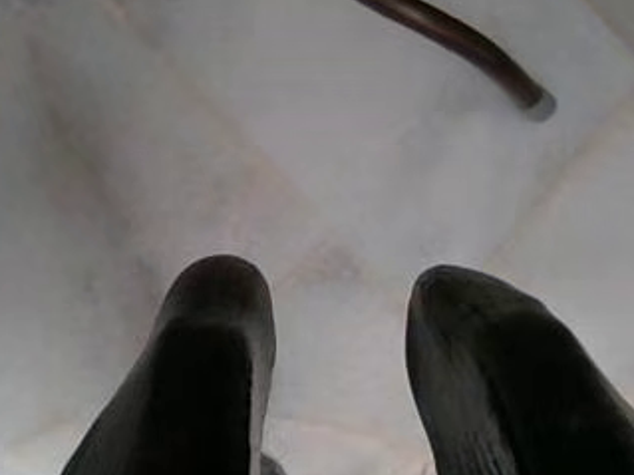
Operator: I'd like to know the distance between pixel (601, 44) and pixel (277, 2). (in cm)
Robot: 27.8cm
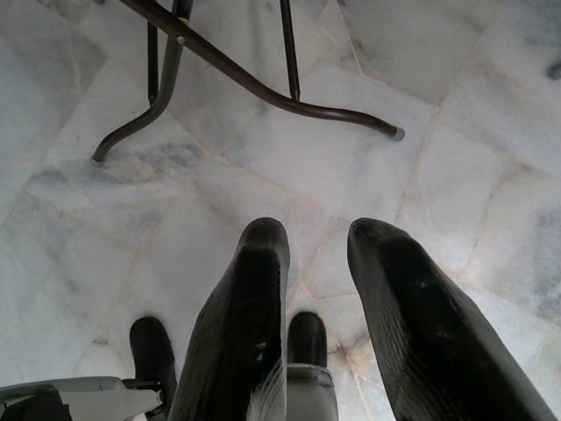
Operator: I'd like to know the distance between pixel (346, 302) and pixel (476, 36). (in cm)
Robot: 62.7cm
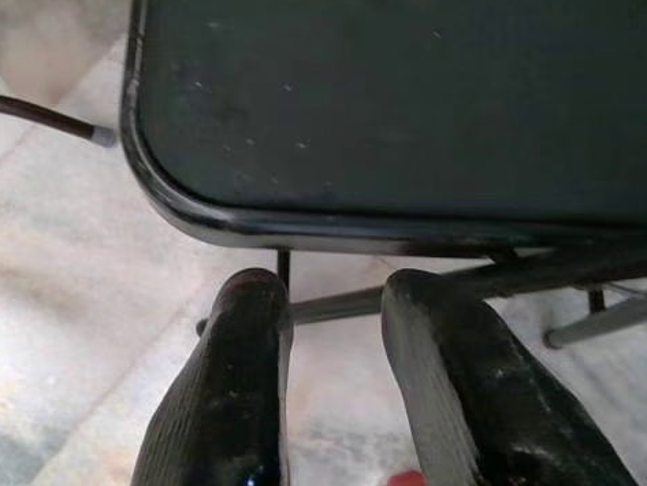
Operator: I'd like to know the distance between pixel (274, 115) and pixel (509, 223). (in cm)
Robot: 14.1cm
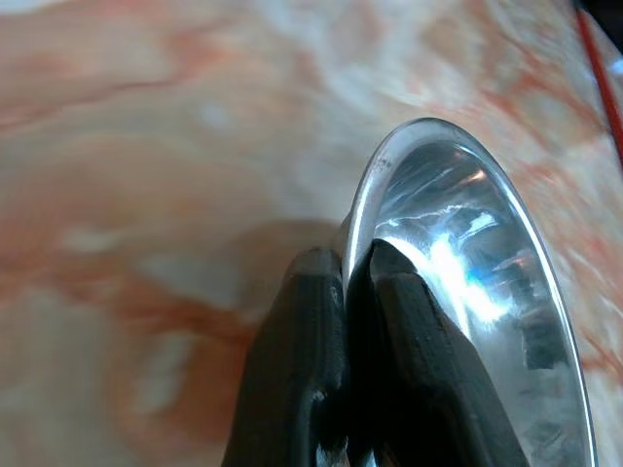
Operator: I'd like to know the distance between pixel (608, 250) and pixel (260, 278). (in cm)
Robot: 38.9cm
